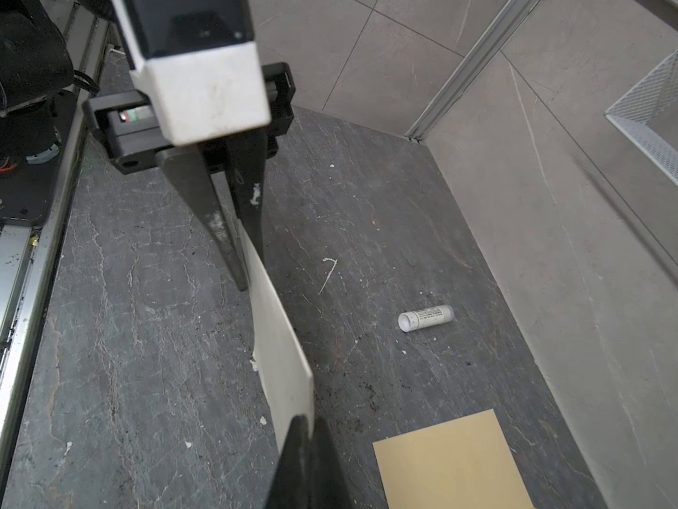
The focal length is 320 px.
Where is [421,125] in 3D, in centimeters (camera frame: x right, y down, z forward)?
(21.7, -32.7, 87.1)

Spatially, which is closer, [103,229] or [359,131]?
[103,229]

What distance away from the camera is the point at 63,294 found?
27.8cm

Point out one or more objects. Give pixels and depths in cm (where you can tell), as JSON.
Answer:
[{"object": "envelope", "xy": [451, 467], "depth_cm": 39.9}, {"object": "letter", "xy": [280, 350]}]

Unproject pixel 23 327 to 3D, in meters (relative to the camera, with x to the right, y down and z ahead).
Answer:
(-0.277, 0.060, 0.252)

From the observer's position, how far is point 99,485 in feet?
0.76

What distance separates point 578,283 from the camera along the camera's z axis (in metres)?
0.57

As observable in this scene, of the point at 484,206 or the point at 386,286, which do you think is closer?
the point at 386,286

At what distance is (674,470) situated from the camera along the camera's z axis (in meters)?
0.47

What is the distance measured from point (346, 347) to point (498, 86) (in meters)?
0.65

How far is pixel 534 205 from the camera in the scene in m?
0.64

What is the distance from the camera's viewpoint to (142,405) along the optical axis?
10.62 inches

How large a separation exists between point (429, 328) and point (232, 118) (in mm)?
468

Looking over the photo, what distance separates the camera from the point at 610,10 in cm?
57.3

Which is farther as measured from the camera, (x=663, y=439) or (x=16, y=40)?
(x=663, y=439)

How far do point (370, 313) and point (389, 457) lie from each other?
0.17 meters

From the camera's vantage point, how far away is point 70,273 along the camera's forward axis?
290 mm

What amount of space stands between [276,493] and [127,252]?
34.6cm
